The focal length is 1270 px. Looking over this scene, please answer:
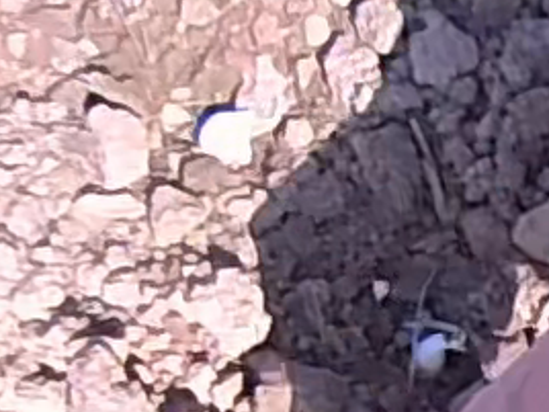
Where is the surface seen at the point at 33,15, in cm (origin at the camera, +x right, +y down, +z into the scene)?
(-8.9, -7.1, 47.6)

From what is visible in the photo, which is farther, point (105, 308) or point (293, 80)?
point (293, 80)

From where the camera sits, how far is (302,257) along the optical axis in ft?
1.377

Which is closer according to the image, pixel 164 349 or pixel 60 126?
pixel 164 349

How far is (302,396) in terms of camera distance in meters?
0.363

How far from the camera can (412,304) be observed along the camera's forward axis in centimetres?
41.0

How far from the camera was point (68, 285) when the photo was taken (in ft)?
1.305

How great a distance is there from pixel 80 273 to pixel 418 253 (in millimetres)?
107

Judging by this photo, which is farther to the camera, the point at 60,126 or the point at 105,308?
the point at 60,126

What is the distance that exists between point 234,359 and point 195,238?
0.046 m

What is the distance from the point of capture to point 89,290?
398 mm

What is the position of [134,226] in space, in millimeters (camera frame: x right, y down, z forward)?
(-46, 7, 417)

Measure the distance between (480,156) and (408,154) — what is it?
2.2cm

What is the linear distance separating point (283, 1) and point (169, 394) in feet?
0.469

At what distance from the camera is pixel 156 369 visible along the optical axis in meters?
0.388

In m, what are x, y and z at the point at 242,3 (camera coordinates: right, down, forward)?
(-0.011, -0.071, 0.446)

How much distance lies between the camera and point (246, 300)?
38.5 centimetres

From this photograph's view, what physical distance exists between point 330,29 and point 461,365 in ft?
0.405

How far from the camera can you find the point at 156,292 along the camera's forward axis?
399 millimetres

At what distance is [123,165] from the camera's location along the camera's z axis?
422 millimetres

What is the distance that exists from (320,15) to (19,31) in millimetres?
111
